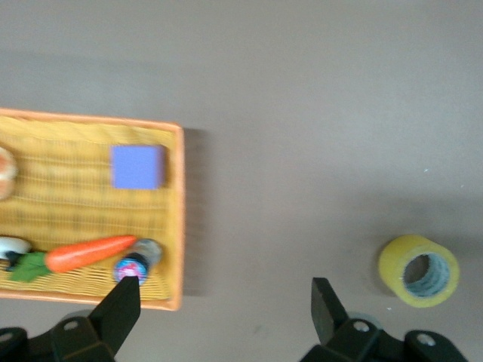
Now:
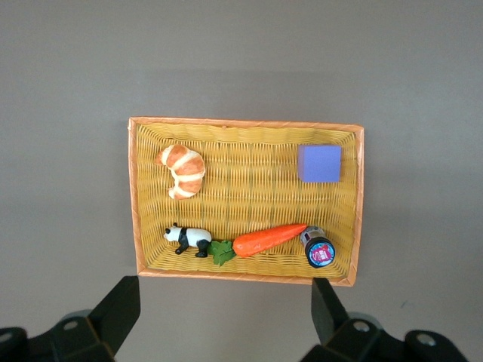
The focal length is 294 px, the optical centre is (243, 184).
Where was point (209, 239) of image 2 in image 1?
[22, 250]
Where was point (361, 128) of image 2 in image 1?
[179, 128]
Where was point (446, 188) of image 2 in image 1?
[300, 200]
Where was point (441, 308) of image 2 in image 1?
[299, 334]
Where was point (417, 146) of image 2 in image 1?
[267, 152]
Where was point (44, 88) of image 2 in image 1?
out of view
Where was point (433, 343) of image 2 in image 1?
on the gripper
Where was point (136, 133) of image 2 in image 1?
out of view
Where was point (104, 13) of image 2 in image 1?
out of view
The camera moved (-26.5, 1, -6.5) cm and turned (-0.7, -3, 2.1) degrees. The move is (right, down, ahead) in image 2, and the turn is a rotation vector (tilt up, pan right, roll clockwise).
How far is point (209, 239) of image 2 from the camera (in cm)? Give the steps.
Same point in image 1: (22, 250)
Lens distortion: small
With the camera's turn undone = (22, 250) rotated by (0.7, 3, -2.1) degrees = (48, 251)
Disparity in x = 48 - 209 = -161 px
Pixels from centre = 48 - 243 = -195 px
Depth = (focal length * move right - pixels from centre * move ahead) / disparity = (294 * (-26.5) - (-195) * (-6.5)) / (-161) = (-7791 - 1267.5) / (-161) = -9058.5 / (-161) = 56.3 cm
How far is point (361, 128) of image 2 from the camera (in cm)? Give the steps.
Same point in image 1: (179, 128)
Lens distortion: small
With the camera's turn undone = (179, 128) rotated by (0.7, 3, -2.1) degrees = (193, 127)
Disparity in x = 193 - 361 = -168 px
Pixels from centre = 193 - 243 = -50 px
Depth = (focal length * move right - pixels from centre * move ahead) / disparity = (294 * (-26.5) - (-50) * (-6.5)) / (-168) = (-7791 - 325) / (-168) = -8116 / (-168) = 48.3 cm
